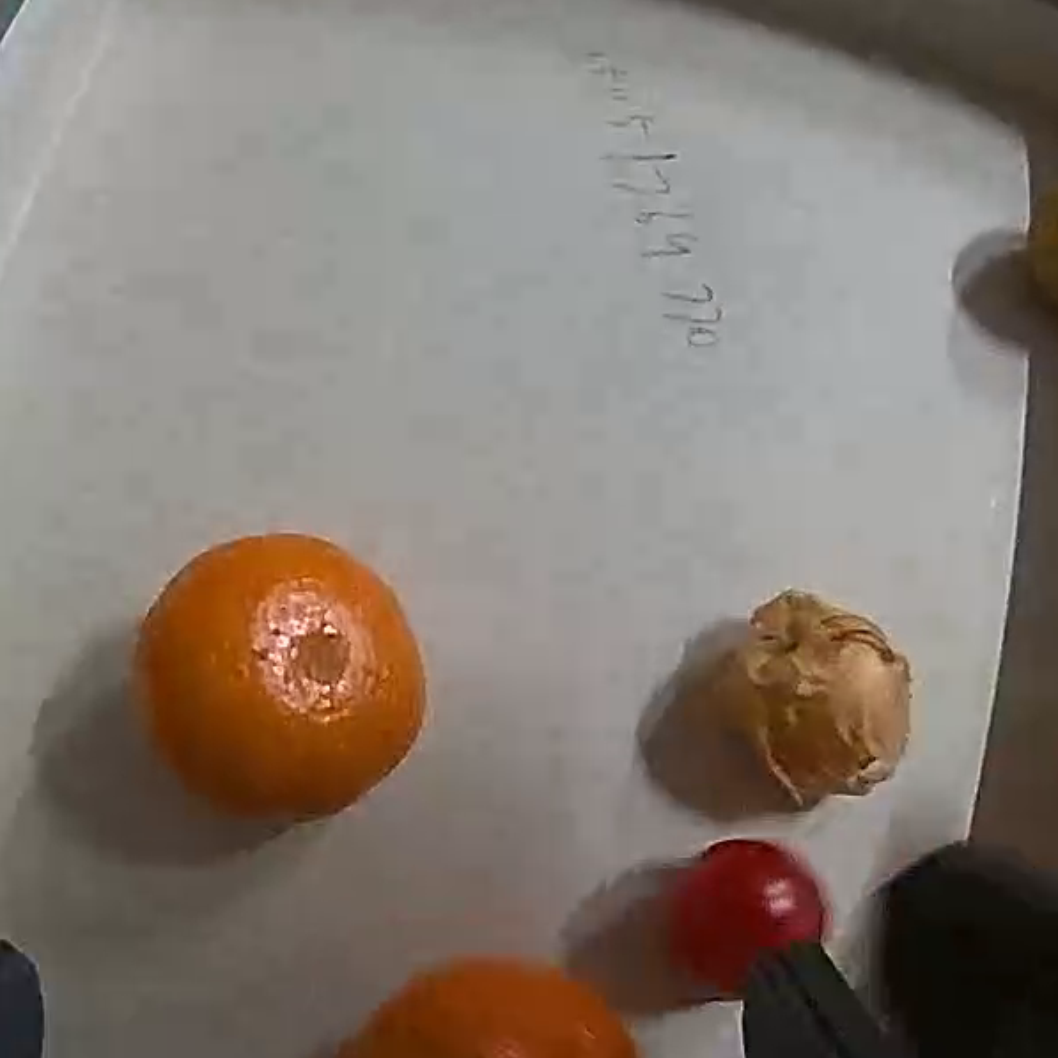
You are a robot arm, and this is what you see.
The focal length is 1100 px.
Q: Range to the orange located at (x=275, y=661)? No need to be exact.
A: about 13 cm
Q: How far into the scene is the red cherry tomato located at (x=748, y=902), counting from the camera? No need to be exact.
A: about 14 cm
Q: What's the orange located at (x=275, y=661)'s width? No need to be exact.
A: about 4 cm
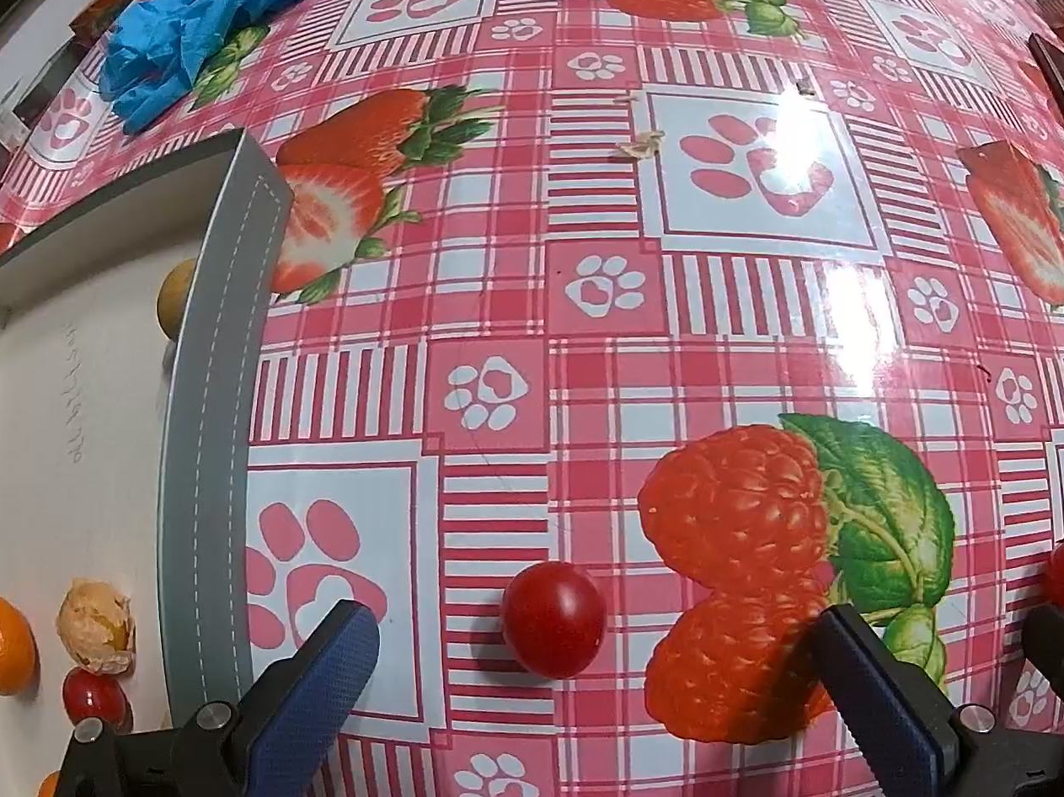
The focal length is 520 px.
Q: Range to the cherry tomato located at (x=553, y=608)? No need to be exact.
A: about 9 cm
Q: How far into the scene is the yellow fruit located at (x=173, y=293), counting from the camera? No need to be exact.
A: about 10 cm
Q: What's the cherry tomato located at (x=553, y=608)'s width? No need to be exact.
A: about 2 cm
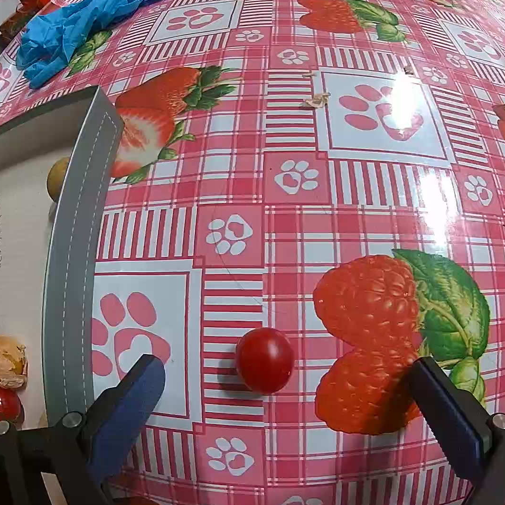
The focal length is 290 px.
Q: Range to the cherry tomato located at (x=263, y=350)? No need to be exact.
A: about 10 cm
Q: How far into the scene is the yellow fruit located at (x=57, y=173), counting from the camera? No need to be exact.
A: about 10 cm
